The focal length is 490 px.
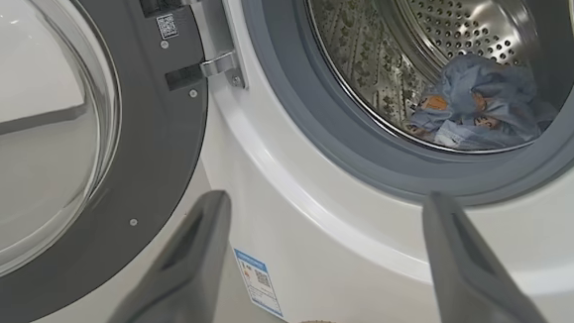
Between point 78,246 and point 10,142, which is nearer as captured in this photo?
point 10,142

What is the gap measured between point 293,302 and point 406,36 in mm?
442

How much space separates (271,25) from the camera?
472mm

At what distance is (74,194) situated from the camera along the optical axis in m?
0.482

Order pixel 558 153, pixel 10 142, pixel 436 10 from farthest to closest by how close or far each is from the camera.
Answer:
pixel 436 10
pixel 10 142
pixel 558 153

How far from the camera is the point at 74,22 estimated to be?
42.1 centimetres

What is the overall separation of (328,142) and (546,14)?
35.8 cm

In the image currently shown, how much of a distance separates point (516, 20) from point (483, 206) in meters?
0.358

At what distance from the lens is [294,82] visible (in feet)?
1.611

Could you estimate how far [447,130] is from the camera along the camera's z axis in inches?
18.93

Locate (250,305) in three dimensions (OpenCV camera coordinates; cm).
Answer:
(-5.9, 23.3, 78.5)

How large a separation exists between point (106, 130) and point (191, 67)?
0.103 m

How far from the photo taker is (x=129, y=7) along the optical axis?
449 millimetres

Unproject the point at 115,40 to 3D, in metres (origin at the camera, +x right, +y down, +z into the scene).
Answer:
(-0.156, -0.110, 0.451)

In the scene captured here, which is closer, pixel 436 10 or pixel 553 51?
pixel 553 51

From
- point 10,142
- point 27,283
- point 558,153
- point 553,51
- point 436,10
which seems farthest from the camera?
point 436,10

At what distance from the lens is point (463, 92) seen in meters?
0.499

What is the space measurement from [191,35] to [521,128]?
0.348 m

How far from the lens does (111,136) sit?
47.0cm

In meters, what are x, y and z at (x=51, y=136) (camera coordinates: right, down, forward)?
(-0.211, -0.023, 0.445)

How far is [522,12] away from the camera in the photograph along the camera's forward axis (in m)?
0.625

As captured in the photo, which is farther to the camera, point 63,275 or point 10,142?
point 63,275

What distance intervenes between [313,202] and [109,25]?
27.1 cm
